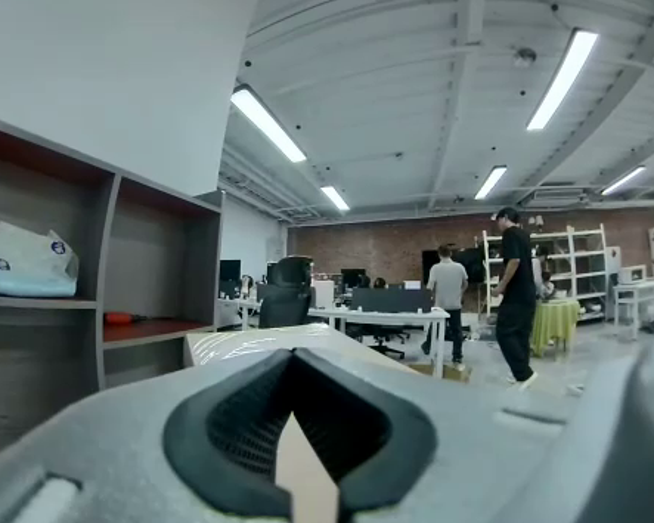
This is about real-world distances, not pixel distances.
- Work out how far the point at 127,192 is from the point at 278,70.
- As the crow flies, the point at 127,192 to the point at 278,70 is 199 cm.
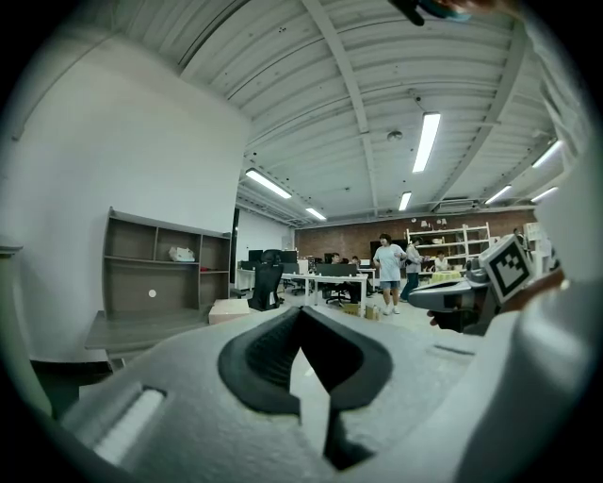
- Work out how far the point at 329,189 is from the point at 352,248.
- As the crow flies, the point at 329,189 to the point at 352,248 is 252 cm.
